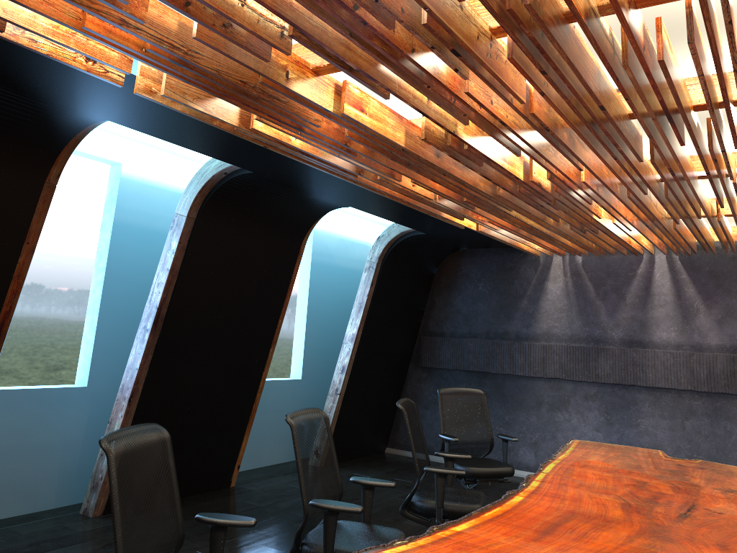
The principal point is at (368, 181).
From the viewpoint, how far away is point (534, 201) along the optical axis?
547 centimetres

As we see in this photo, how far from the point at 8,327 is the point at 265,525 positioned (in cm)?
280

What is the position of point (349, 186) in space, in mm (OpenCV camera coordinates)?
(-178, 41, 5876)

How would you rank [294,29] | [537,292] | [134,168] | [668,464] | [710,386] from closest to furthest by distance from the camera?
[294,29] < [668,464] < [134,168] < [710,386] < [537,292]

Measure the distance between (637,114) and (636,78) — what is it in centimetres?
48

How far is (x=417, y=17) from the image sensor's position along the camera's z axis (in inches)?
103

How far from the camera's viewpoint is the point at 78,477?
5938 mm

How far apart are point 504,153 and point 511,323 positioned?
5.04 m

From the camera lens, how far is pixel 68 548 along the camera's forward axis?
15.6ft

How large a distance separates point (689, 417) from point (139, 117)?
7067 mm

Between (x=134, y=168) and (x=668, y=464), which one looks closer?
(x=668, y=464)

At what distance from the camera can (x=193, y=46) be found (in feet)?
9.95

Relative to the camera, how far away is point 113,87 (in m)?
3.77

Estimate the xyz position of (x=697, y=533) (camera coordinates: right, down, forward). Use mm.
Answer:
(1677, 1789, 3215)

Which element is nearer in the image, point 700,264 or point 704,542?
point 704,542

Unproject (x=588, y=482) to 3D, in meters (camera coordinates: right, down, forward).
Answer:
(1.49, 2.03, 4.27)

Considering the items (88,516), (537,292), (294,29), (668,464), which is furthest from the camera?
(537,292)

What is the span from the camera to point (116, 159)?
258 inches

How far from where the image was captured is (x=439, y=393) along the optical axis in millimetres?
6408

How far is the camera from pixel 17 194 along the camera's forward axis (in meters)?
4.49

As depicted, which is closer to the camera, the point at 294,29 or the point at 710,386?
the point at 294,29

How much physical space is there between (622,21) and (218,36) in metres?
1.73

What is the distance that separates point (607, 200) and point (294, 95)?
10.3ft
